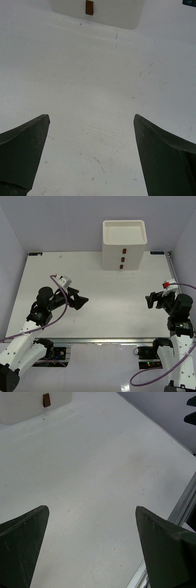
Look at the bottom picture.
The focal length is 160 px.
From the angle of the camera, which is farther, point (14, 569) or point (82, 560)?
point (82, 560)

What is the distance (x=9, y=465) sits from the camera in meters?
0.391

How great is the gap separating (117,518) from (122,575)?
13.2 cm

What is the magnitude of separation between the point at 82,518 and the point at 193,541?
33.1cm

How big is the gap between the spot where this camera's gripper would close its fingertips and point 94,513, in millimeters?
253

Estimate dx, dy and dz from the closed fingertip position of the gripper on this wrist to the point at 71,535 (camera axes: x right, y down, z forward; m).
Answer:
(-0.053, 0.083, 0.208)

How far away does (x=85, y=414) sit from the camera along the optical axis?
57.0 cm

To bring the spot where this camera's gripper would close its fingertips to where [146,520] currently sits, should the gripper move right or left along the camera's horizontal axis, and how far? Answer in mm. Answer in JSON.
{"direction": "right", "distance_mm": 42}

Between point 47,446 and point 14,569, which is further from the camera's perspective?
point 47,446

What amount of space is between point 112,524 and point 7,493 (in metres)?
0.255

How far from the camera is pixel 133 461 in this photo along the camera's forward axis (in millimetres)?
530

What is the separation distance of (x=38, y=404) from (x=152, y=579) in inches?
20.54

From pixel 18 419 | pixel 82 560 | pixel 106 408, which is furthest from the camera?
pixel 106 408

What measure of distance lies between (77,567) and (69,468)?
0.822 feet

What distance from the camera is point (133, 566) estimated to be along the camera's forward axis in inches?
14.39

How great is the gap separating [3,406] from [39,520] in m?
0.403

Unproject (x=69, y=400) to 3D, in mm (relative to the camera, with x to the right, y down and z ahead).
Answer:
(-100, -316, 564)

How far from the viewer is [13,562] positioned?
0.090 meters

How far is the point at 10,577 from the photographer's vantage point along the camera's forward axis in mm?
87

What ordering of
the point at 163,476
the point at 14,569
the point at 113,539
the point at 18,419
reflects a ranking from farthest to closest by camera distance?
the point at 163,476, the point at 18,419, the point at 113,539, the point at 14,569

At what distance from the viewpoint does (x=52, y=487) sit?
1.305 ft

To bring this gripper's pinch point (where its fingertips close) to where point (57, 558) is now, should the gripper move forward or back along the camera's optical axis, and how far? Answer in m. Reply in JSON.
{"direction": "forward", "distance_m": 0.178}

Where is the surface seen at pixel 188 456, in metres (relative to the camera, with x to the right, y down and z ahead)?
(0.361, -0.133, 0.639)

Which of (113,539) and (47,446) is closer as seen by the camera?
(113,539)

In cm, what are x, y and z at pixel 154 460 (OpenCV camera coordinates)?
(20.1, -10.4, 56.5)

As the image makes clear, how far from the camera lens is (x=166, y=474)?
0.548 m

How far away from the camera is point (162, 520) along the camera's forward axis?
0.348ft
